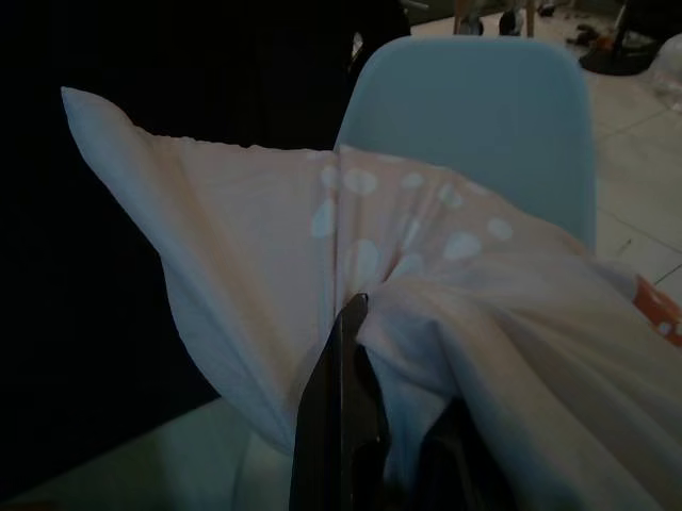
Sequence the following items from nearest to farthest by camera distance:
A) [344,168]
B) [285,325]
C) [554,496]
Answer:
[554,496] < [285,325] < [344,168]

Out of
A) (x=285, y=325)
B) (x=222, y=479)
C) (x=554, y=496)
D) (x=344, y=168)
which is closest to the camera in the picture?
(x=554, y=496)

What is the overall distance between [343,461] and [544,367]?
42mm

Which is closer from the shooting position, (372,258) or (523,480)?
(523,480)

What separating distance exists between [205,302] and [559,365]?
3.31 inches

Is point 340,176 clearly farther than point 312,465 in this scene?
Yes

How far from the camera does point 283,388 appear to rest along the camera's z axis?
0.319 feet

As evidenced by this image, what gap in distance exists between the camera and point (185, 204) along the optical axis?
0.13m

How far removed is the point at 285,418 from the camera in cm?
9.2

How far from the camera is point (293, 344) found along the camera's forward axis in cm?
10.6

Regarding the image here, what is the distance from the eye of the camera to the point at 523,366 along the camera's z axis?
0.07 meters

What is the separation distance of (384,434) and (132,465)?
0.97 meters

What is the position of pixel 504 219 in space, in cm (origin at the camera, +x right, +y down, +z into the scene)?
(5.5, -1.0, 14.5)

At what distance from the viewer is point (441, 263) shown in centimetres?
13.0

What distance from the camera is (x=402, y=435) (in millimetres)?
71

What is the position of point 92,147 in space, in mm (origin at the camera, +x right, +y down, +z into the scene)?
(-77, -32, 134)

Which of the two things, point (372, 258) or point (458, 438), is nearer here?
point (458, 438)

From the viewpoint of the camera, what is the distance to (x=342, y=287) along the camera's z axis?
118 millimetres

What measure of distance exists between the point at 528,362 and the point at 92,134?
0.454 ft

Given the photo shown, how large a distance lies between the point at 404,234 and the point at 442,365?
0.222 feet

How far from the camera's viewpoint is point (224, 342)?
0.359ft

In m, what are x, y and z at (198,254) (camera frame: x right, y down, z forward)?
(-0.040, 0.001, 0.122)

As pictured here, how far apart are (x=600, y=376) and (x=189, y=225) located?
11.0 cm
